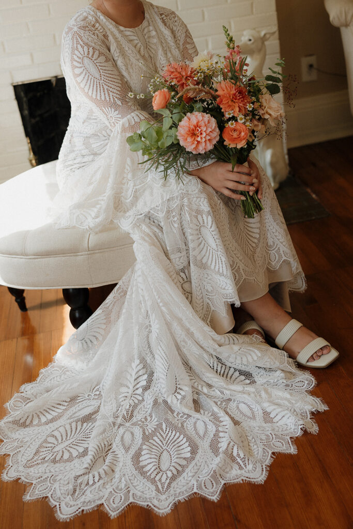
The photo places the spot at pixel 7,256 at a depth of 2.29 metres.
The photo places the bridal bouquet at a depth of 1.99 metres.
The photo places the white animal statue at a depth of 3.31 metres.
